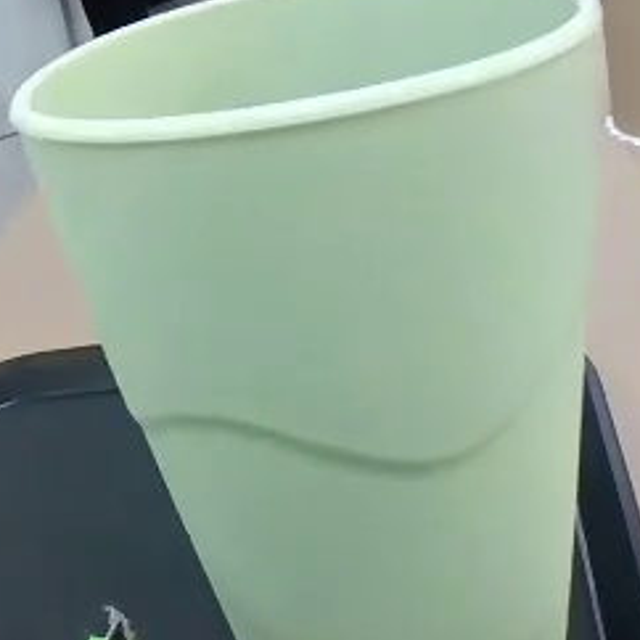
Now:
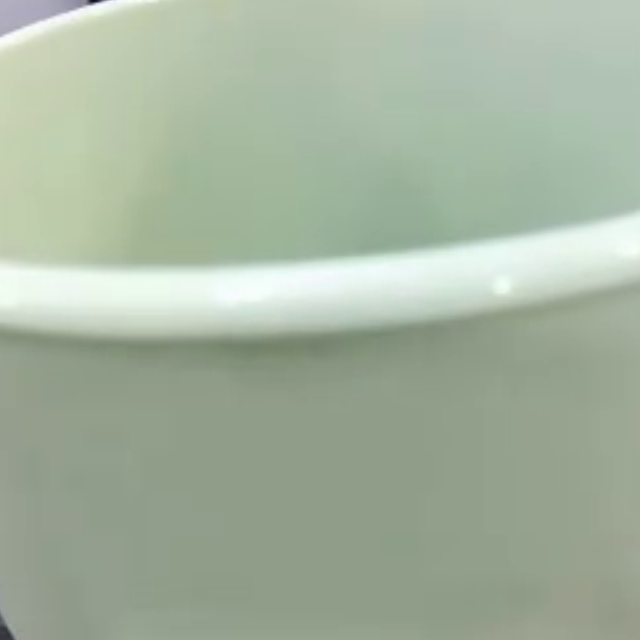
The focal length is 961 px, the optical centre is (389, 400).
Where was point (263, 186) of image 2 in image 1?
out of view
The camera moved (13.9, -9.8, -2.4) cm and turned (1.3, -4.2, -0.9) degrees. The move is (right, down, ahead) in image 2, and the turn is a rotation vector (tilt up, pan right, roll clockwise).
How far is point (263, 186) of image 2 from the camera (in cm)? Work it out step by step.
Same point in image 1: out of view, so can't triangulate
Depth by eye ≈ 11.6 cm
